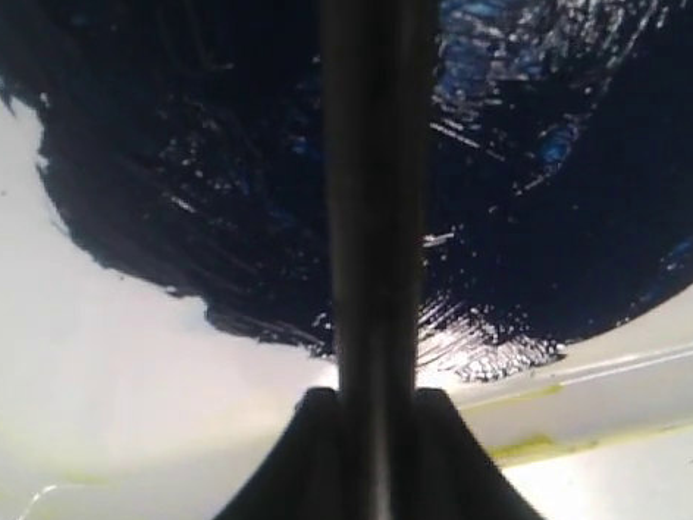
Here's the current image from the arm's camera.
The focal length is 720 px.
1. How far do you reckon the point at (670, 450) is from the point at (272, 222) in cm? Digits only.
13.3
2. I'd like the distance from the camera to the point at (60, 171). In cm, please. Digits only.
11.9
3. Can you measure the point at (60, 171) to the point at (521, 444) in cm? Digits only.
11.9
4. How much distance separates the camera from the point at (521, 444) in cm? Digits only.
17.3
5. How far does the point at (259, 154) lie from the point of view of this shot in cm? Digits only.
11.7
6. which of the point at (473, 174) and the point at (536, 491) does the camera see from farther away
point at (536, 491)
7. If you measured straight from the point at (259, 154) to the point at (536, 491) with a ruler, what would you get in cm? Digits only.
14.1
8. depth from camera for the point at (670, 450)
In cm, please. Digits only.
19.4
